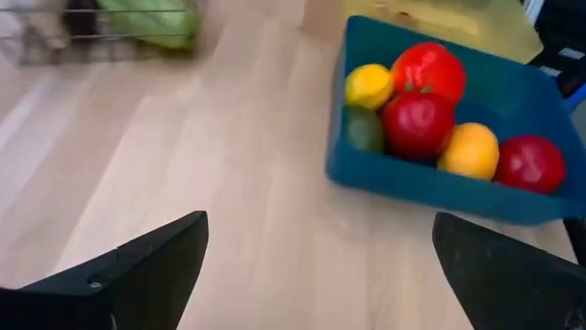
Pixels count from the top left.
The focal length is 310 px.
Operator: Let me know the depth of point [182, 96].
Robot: 31.4 centimeters
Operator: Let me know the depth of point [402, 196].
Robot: 29.2 centimeters
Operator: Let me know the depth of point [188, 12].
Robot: 30.3 centimeters
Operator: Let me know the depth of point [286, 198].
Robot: 28.1 centimeters
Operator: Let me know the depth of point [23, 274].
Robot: 21.0 centimeters
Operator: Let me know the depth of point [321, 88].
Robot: 36.2 centimeters
